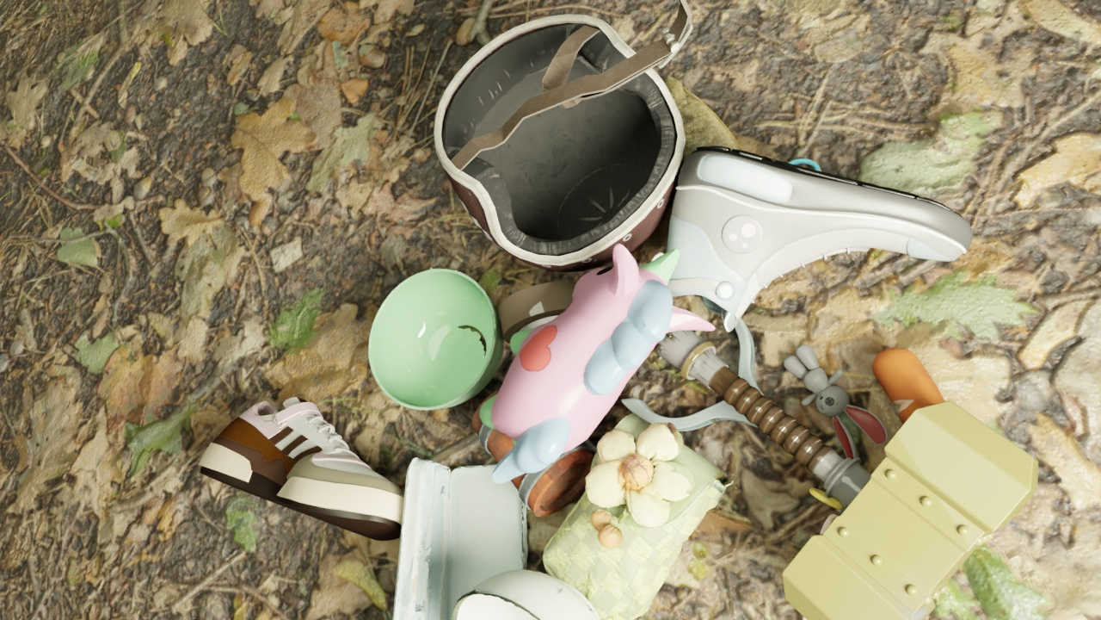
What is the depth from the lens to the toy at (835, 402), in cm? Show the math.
Edges: (801, 344), (880, 444)
Physical size across the line of sight ≈ 11.2 cm
Size in the image = √((880 - 801)² + (444 - 344)²) = 127 px
Focal length ≈ 790 px
Distance = focal length × physical size / size in the image = 790 × 11.2 / 127 = 69.7 cm
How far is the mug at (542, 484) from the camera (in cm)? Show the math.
Edges: (472, 418), (588, 473)
Physical size across the line of sight ≈ 12.6 cm
Size in the image = √((588 - 472)² + (473 - 418)²) = 128 px
Distance = focal length × physical size / size in the image = 790 × 12.6 / 128 = 77.8 cm
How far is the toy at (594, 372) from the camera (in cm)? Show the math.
Edges: (483, 425), (678, 255)
Physical size across the line of sight ≈ 22.2 cm
Size in the image = √((678 - 483)² + (425 - 255)²) = 259 px
Distance = focal length × physical size / size in the image = 790 × 22.2 / 259 = 67.7 cm
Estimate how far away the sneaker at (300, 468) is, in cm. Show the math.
Edges: (204, 451), (401, 525)
Physical size across the line of sight ≈ 22.8 cm
Size in the image = √((401 - 204)² + (525 - 451)²) = 210 px
Distance = focal length × physical size / size in the image = 790 × 22.8 / 210 = 85.8 cm
